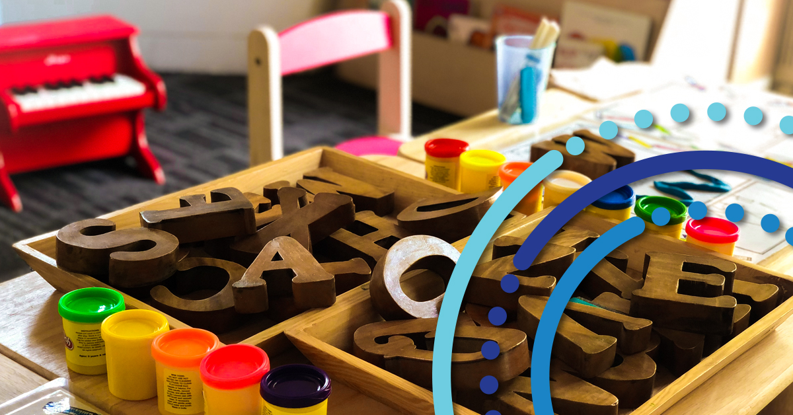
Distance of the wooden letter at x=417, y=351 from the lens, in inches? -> 41.9
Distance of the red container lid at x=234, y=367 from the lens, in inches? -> 40.0
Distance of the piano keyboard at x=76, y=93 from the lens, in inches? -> 107.8
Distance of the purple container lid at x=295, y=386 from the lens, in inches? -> 39.0
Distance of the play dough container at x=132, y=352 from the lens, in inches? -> 41.0
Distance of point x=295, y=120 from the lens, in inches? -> 138.4
